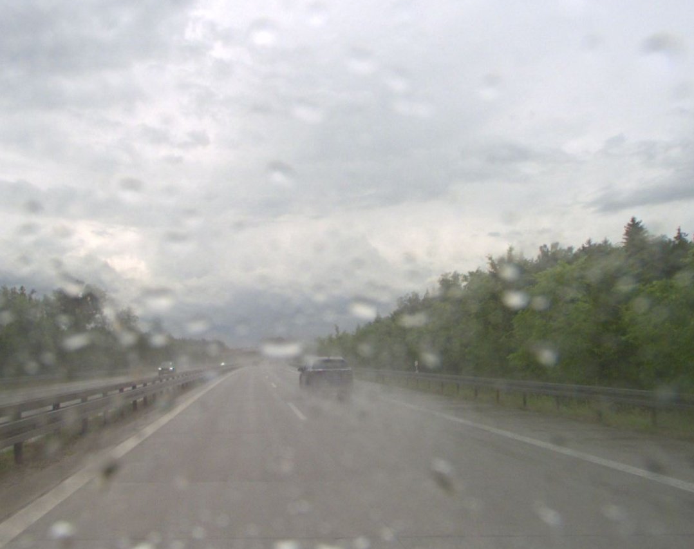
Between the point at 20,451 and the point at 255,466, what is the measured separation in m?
5.10

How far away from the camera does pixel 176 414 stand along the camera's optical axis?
16.4 m

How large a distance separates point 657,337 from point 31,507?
1810 centimetres

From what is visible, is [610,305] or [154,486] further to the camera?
[610,305]

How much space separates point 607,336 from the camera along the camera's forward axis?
21.5 metres

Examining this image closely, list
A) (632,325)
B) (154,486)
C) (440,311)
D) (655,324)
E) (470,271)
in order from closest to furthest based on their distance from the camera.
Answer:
1. (154,486)
2. (655,324)
3. (632,325)
4. (470,271)
5. (440,311)

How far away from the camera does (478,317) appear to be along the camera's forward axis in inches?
1207

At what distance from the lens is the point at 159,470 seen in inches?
311

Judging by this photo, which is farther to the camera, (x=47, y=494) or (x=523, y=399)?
(x=523, y=399)

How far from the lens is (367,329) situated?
53943 millimetres

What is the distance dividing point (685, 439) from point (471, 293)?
2050 cm

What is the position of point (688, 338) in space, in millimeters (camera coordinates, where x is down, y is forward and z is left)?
(1915, 19158, -9128)

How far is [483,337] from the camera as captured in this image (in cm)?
3070

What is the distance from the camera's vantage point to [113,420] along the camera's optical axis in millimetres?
14955

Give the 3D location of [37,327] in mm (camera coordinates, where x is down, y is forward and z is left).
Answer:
(4488, 50522, 27276)

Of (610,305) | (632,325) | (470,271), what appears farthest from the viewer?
(470,271)

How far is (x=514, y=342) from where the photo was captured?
2772 centimetres

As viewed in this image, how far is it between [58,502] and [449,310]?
105 ft

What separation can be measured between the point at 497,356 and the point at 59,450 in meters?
23.1

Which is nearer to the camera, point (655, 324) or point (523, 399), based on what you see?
point (655, 324)

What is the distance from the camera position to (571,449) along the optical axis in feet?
33.8

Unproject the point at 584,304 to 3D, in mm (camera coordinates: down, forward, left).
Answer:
(1235, 24221, -8137)

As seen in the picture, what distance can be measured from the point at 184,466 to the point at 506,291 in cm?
2303
